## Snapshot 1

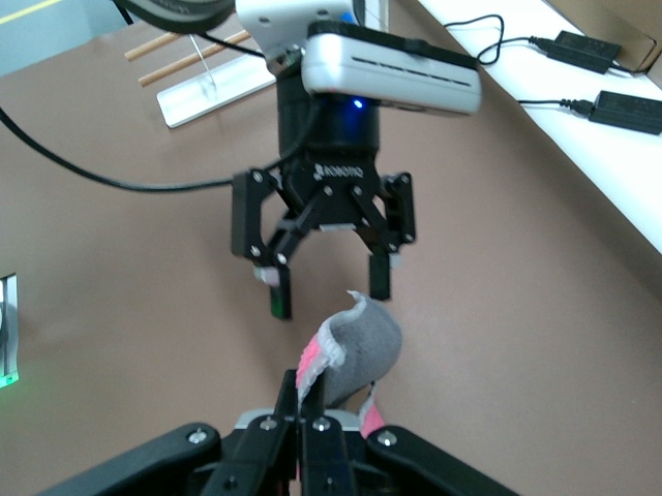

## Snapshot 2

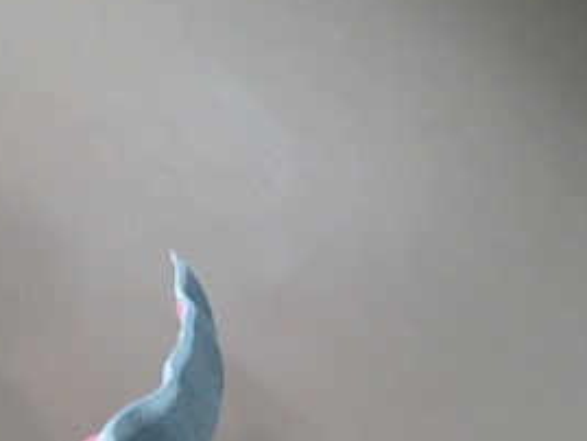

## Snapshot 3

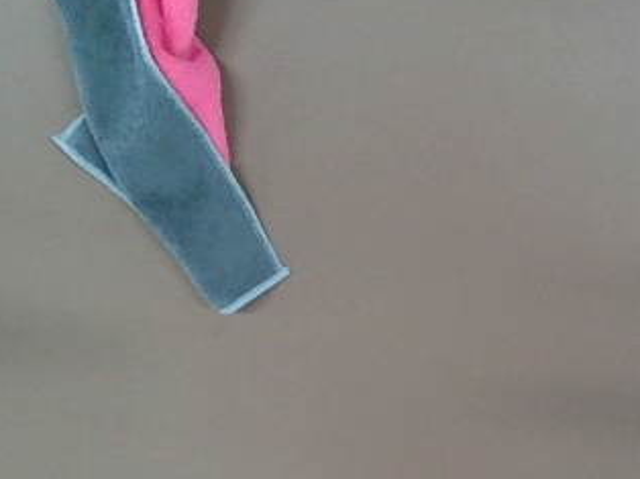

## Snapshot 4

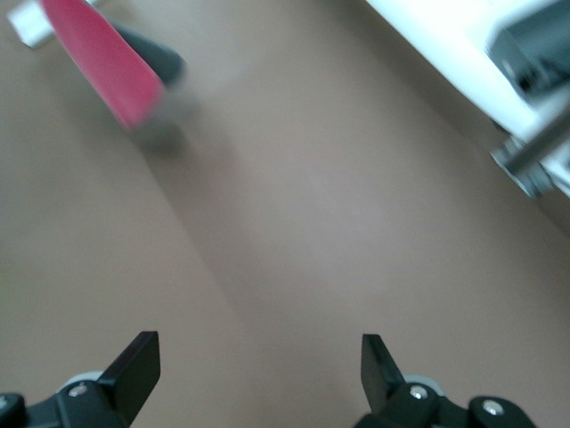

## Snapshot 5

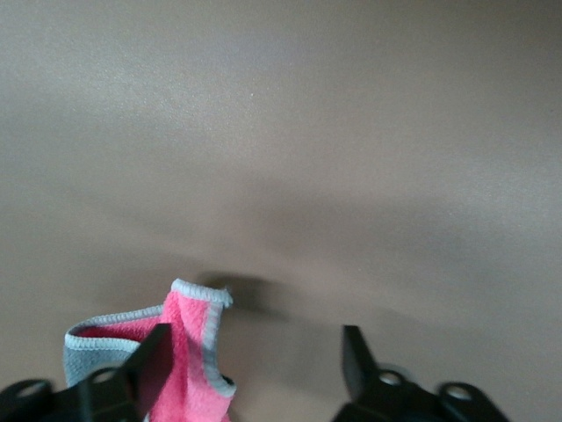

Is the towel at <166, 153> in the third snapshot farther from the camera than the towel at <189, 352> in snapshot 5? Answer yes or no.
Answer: yes
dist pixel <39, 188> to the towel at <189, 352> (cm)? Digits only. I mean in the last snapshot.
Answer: 13.2
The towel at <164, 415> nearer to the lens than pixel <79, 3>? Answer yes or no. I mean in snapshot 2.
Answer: yes
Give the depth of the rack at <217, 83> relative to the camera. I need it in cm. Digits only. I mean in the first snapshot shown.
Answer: 85.1
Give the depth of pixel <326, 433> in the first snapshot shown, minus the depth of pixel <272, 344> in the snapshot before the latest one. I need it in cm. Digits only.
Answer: -39.5
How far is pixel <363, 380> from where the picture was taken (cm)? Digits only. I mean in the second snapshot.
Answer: 49.6
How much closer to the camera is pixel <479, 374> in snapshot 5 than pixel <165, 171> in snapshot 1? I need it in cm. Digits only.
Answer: 55.8
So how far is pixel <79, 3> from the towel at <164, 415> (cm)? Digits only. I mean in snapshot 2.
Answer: 42.3
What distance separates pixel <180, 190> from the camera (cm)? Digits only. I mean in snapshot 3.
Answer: 57.2
